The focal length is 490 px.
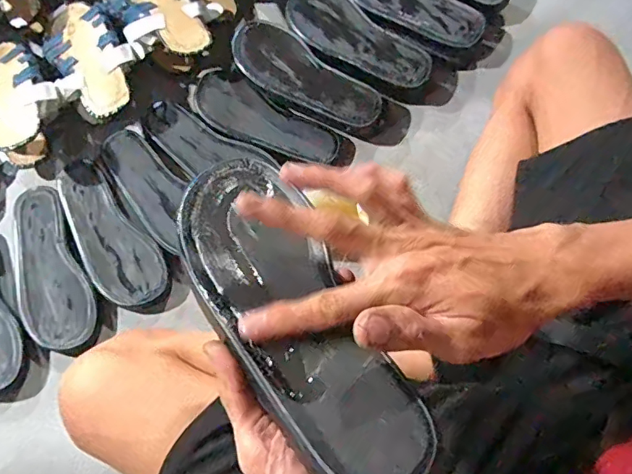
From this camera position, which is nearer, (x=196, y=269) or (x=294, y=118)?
(x=196, y=269)

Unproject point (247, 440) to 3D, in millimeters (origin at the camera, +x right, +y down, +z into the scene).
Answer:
(-38, 111, 275)

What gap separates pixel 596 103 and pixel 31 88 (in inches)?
26.77

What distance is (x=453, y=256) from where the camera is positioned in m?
0.297

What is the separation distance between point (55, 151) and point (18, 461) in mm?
404

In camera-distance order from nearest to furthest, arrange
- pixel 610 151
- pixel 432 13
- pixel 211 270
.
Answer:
1. pixel 211 270
2. pixel 610 151
3. pixel 432 13

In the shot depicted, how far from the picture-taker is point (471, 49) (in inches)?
27.94

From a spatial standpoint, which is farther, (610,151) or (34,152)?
(34,152)

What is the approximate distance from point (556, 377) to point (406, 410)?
0.699 feet

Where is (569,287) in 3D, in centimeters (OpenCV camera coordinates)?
(15.0, 2.9, 30.0)

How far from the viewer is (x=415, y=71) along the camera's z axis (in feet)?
2.281

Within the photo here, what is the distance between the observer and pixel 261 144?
2.284ft

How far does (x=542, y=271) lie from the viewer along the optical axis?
302mm

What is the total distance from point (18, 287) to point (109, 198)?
16.1 centimetres

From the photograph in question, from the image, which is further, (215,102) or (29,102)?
(215,102)

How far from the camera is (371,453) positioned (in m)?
0.255

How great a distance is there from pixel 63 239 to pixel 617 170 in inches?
26.59

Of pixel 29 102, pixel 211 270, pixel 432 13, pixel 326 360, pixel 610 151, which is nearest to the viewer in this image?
pixel 326 360

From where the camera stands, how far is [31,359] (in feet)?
1.991

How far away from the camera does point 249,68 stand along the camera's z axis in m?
0.703

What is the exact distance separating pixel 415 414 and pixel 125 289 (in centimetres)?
47.5

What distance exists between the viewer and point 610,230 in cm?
33.1

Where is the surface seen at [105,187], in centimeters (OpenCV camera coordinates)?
(-29.1, -6.9, 67.1)
